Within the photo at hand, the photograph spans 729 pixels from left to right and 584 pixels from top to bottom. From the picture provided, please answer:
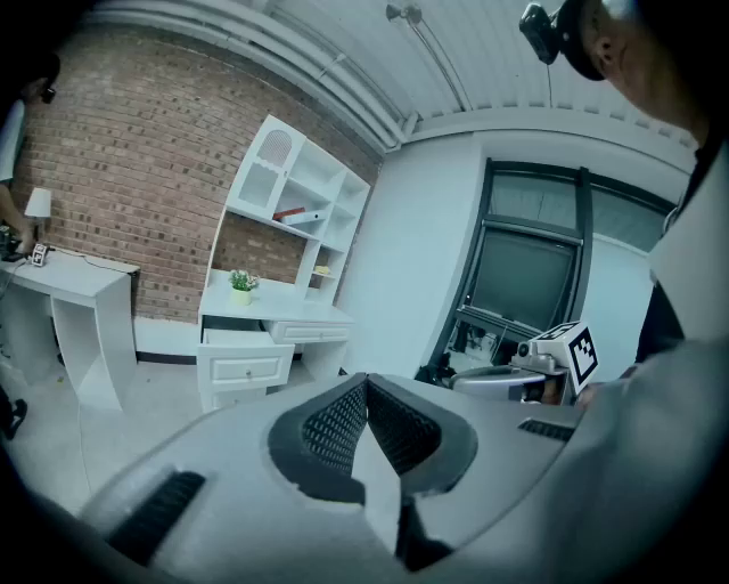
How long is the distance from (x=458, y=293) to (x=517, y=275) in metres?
0.54

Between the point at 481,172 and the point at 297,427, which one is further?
the point at 481,172

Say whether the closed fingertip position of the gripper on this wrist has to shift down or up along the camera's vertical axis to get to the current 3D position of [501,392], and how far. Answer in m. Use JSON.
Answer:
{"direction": "down", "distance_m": 0.055}

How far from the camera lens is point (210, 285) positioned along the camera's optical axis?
886 millimetres

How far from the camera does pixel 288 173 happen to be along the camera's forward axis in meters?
0.96

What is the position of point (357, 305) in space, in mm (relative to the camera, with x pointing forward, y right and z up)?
(1710, -72, -166)

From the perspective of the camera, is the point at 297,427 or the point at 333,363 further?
the point at 333,363

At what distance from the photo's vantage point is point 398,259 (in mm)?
1491

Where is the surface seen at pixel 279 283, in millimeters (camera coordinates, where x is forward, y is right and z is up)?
(1414, -737, 44)

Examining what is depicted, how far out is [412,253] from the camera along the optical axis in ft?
4.62

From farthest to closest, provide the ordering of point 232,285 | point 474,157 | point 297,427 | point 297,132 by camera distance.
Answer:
point 474,157
point 297,132
point 232,285
point 297,427

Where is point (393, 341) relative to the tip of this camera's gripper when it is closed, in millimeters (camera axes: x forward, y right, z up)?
(1288, 237, -393)

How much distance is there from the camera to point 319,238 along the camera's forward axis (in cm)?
130.6

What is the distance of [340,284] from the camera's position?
6.205 ft

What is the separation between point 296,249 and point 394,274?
91.6cm

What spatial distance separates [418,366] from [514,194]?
1.81 metres

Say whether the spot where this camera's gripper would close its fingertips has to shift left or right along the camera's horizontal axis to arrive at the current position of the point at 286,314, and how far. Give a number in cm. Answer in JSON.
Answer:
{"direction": "left", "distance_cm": 46.6}

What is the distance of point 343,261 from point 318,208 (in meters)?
0.52

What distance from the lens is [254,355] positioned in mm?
586

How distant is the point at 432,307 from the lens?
1.24m

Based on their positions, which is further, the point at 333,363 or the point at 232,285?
the point at 333,363

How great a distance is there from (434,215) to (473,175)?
1.592 ft

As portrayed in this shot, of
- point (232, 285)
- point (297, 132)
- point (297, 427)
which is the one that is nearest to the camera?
point (297, 427)

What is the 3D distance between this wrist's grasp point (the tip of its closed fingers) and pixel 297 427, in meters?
0.07

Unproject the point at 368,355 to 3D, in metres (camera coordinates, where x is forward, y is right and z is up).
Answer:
(1.537, 0.039, -0.621)

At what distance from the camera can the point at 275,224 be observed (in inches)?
41.80

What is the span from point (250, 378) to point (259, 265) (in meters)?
1.00
